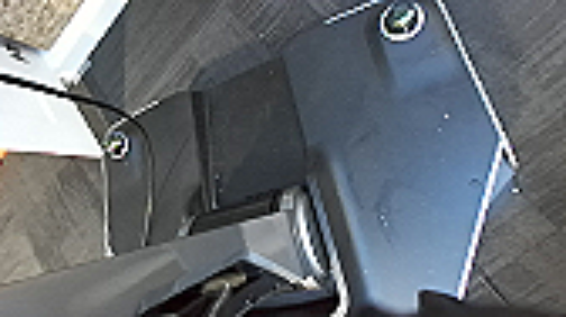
Is the camera more than 130 centimeters away from point (490, 257)?
no

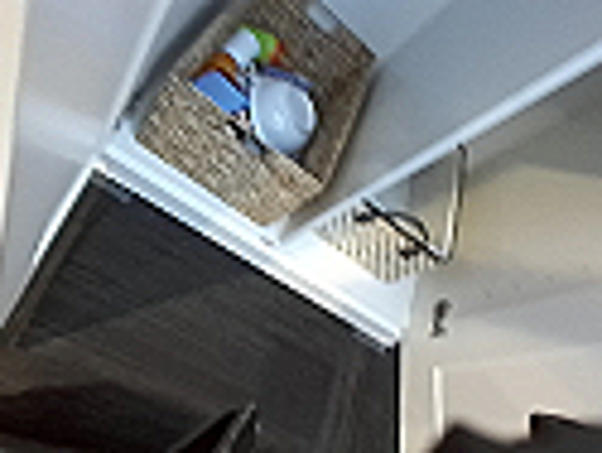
Is the camera more than 30 centimeters away from point (508, 93)?
yes

